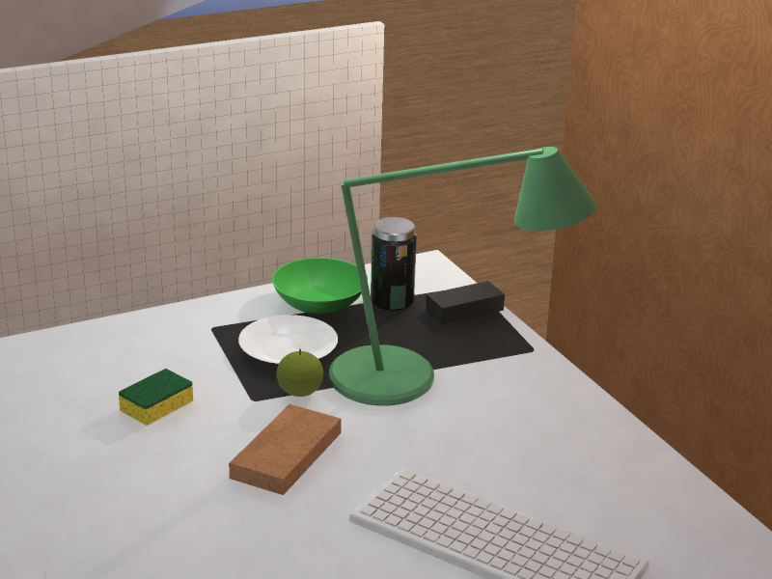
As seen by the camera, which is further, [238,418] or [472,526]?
[238,418]

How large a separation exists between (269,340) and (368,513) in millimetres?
490

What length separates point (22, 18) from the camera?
5.898 meters

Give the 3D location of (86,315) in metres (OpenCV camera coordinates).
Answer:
(-0.537, 0.046, 2.608)

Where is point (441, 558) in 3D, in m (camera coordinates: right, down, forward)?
(0.069, 0.333, 1.801)

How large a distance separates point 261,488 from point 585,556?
43.8cm

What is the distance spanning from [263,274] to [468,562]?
108.0 centimetres

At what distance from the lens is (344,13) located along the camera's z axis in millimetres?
6864

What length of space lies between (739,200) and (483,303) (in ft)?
1.433

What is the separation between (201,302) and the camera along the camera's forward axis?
2.384 m

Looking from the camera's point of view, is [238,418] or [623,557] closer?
[623,557]

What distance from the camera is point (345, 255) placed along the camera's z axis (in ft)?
9.219

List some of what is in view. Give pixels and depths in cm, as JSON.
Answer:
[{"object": "bowl", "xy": [317, 285], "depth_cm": 242.7}, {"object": "block", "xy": [464, 302], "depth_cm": 234.3}]

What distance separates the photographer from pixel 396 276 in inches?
92.12

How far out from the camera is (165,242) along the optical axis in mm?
2618

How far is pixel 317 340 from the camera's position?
226.9 centimetres

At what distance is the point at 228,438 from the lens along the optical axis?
203.2 cm

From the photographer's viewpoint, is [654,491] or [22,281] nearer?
[654,491]
